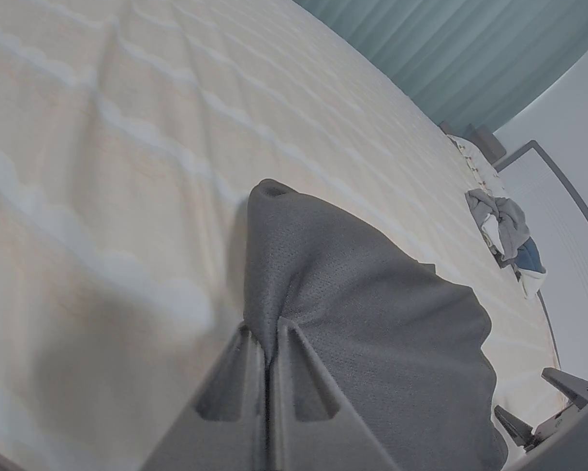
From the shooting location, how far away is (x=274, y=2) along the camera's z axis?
57.1 cm

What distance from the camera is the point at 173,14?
0.20 meters

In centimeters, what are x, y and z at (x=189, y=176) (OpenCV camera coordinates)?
(-6.1, -3.3, 13.5)

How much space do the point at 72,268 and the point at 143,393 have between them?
56 millimetres

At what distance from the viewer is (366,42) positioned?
1.17m

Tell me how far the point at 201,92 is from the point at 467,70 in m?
1.83

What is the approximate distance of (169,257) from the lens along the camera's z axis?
110 millimetres

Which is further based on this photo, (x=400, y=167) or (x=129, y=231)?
(x=400, y=167)

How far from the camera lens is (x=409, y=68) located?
1.27 metres

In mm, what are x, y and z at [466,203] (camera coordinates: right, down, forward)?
(490, -75, 637)

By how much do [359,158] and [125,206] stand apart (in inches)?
10.28

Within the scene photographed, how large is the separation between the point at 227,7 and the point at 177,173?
1.283 ft

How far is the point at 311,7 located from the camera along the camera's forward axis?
1027mm

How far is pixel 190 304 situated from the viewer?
10.7 centimetres

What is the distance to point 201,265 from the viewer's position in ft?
0.39

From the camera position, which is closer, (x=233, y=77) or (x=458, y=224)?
(x=233, y=77)

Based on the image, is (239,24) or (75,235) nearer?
(75,235)

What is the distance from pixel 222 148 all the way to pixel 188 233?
7.1 centimetres

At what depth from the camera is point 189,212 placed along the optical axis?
0.414 feet

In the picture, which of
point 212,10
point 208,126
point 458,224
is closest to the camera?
point 208,126

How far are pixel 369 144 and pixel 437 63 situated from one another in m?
1.48

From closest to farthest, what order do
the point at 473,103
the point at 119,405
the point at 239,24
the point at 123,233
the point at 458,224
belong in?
the point at 119,405
the point at 123,233
the point at 239,24
the point at 458,224
the point at 473,103

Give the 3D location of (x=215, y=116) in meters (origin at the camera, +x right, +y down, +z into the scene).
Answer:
(-0.059, -0.089, 0.169)
